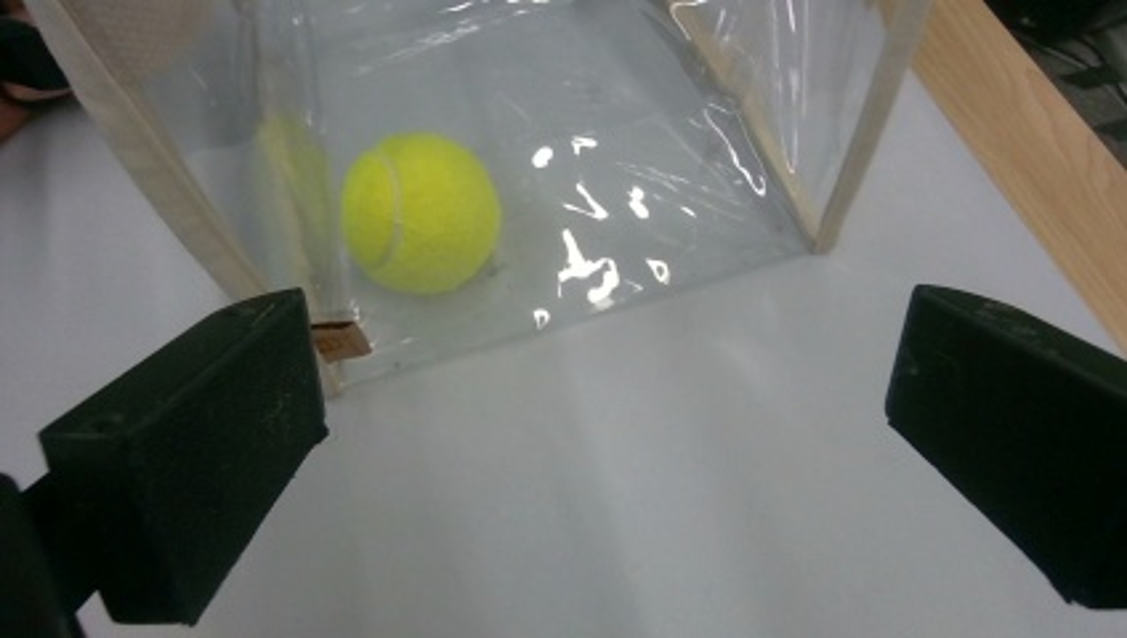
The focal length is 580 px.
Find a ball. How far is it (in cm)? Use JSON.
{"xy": [423, 211], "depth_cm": 22.1}
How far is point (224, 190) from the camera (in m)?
0.293
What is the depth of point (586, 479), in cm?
24.0
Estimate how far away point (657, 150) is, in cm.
30.5
